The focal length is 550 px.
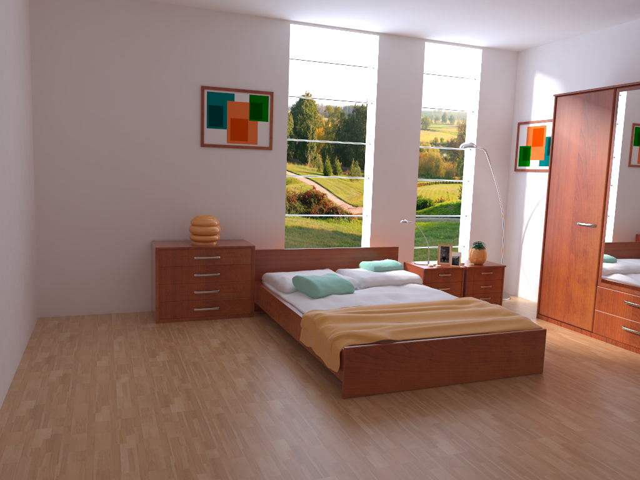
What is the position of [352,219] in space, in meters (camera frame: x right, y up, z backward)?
(0.45, 0.29, -7.65)

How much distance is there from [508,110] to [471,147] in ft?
3.21

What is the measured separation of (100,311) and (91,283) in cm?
25

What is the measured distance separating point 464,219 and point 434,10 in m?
2.34

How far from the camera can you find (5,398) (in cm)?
297

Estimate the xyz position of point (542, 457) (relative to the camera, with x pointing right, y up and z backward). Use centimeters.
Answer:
(102, -99, -253)

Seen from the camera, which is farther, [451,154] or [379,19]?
[451,154]

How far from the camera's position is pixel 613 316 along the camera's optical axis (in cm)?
431

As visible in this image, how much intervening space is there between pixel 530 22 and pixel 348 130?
10.1 ft

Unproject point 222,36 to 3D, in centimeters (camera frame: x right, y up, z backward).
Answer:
(-84, 175, -477)

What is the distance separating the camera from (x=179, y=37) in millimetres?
4645

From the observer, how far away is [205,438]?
2603 mm

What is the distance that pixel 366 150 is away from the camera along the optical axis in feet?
18.3

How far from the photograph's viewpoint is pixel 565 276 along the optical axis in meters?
4.73

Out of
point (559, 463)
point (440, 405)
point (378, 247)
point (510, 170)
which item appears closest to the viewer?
point (559, 463)

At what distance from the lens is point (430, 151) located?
7.68 metres

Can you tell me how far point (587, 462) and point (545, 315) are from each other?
2611mm

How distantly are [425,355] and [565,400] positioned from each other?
83cm

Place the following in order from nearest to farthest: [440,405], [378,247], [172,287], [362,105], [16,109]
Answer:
[440,405] → [16,109] → [172,287] → [378,247] → [362,105]

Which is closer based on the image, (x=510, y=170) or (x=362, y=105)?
(x=510, y=170)

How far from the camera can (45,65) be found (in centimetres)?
431

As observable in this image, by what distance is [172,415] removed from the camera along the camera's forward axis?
2.83 meters
